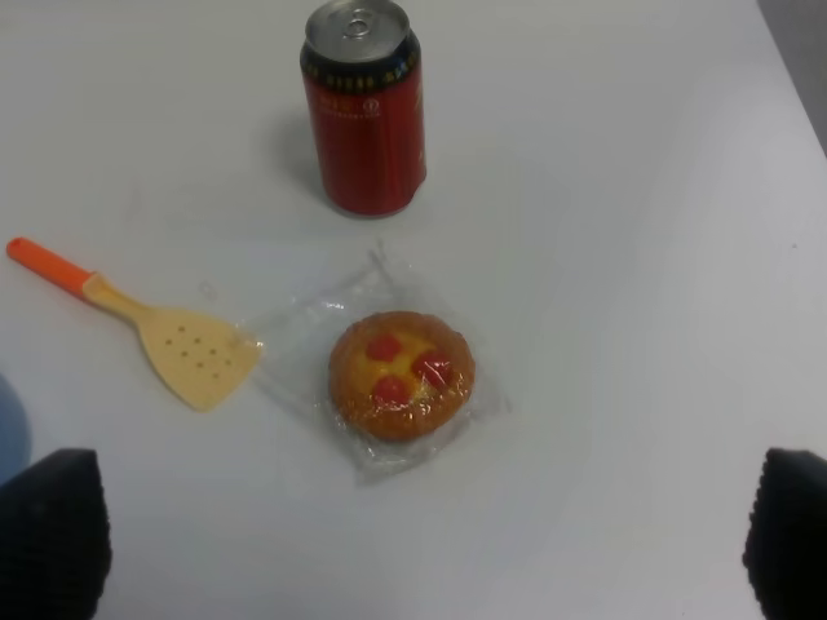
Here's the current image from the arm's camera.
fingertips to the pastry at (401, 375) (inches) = 10
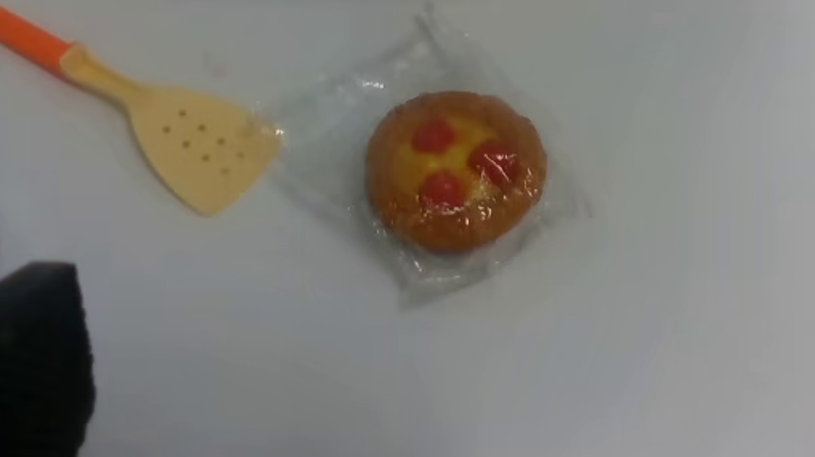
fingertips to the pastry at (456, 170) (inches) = 10
